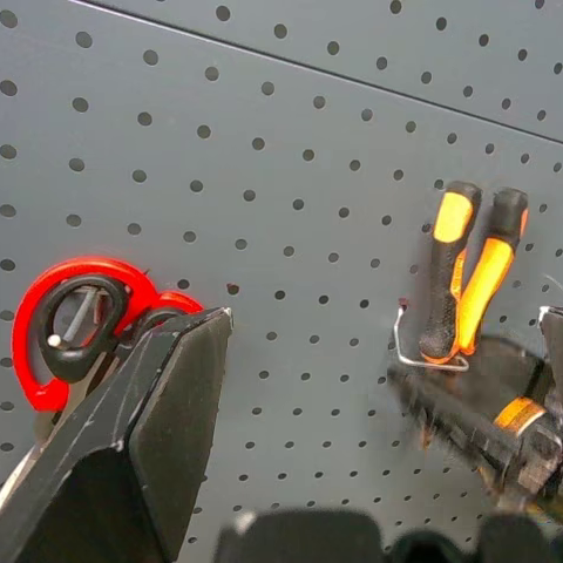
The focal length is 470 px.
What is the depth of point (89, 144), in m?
0.191
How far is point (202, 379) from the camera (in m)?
0.089
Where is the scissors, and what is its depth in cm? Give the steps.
Pixel: (129, 305)
Endpoints: (15, 371), (144, 274)
Span in pixels = sqrt((144 - 15)**2 + (371 - 274)**2) = 161 px
True span ~ 7.3 cm
Distance = focal length * true span / span in pixels = 470 * 7.3 / 161 = 21.3 cm
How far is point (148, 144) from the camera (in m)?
0.197
